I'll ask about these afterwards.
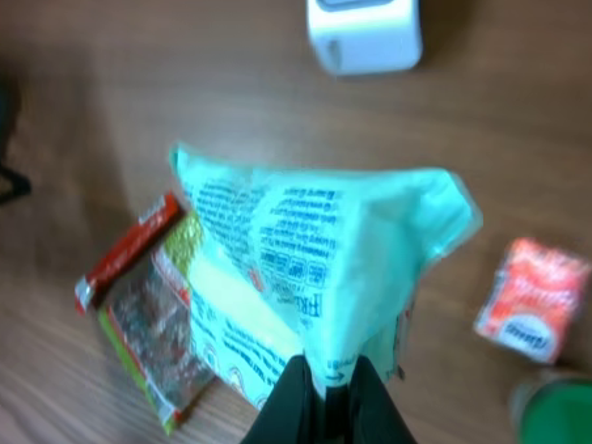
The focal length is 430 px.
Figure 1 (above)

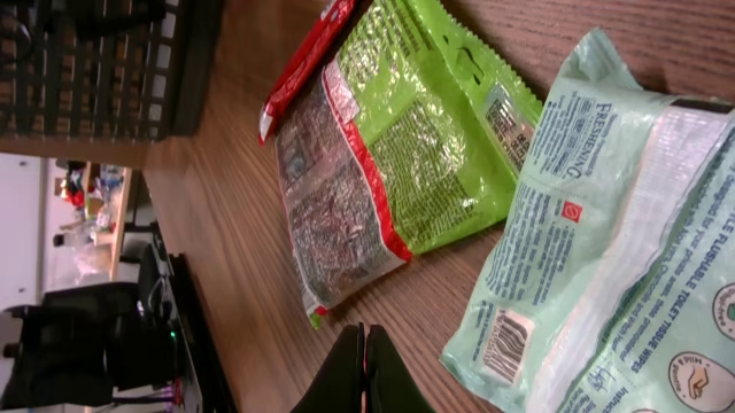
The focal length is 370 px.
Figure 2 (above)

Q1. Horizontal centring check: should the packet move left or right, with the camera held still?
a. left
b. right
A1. a

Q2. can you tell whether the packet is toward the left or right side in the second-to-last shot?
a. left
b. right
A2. b

